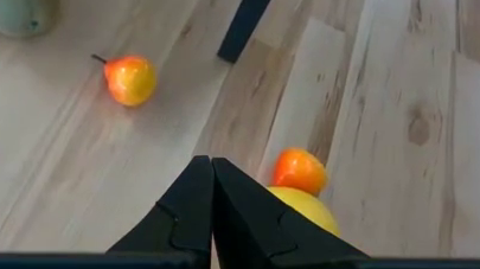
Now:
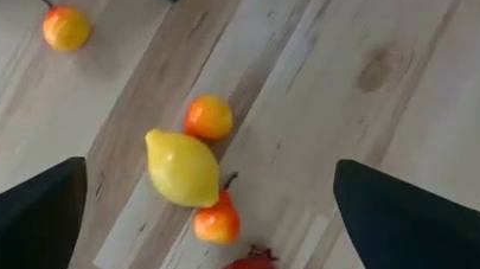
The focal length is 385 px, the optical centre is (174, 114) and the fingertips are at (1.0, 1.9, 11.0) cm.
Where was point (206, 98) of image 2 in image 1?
[294, 151]
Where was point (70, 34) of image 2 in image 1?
[142, 85]
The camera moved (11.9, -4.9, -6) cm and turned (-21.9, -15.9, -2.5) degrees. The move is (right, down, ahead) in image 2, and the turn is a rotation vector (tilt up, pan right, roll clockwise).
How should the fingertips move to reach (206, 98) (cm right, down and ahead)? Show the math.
Match in image 1: (294, 151)
Lens distortion: small
With the camera's turn undone = (294, 151) rotated by (21.9, 15.9, 2.5) degrees = (436, 3)
Shift in x = 436 - 206 = 230 px
Pixels from centre = 436 - 174 = 262 px
Depth = (focal length * move right - pixels from centre * move ahead) / shift = (385 * 11.9 - 262 * (-6)) / 230 = (4581.5 - (-1572)) / 230 = 6153.5 / 230 = 26.8 cm
Right of the camera = (x - centre x) * depth / focal length = (206 - 174) * 26.8 / 385 = 2.2 cm
Down from the camera = (y - centre y) * depth / focal length = (98 - 114) * 26.8 / 385 = -1.1 cm
Offset = (right, down, depth) - fingertips = (2.2, -1.1, 26.8) - (1.0, 1.9, 11.0) = (1.2, -3.0, 15.8) cm
Between the fingers? no
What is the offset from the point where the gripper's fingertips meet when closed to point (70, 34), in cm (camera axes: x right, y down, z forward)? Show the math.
Match in image 1: (142, 85)
Lens distortion: small
With the camera's turn undone = (142, 85) rotated by (21.9, 15.9, 2.5) degrees = (259, -78)
Shift in x = 259 - 70 = 189 px
Pixels from centre = 259 - 174 = 85 px
Depth = (focal length * move right - pixels from centre * move ahead) / shift = (385 * 11.9 - 85 * (-6)) / 189 = (4581.5 - (-510)) / 189 = 5091.5 / 189 = 26.9 cm
Right of the camera = (x - centre x) * depth / focal length = (70 - 174) * 26.9 / 385 = -7.3 cm
Down from the camera = (y - centre y) * depth / focal length = (34 - 114) * 26.9 / 385 = -5.6 cm
Offset = (right, down, depth) - fingertips = (-7.3, -5.6, 26.9) - (1.0, 1.9, 11.0) = (-8.3, -7.5, 15.9) cm
Between the fingers? no
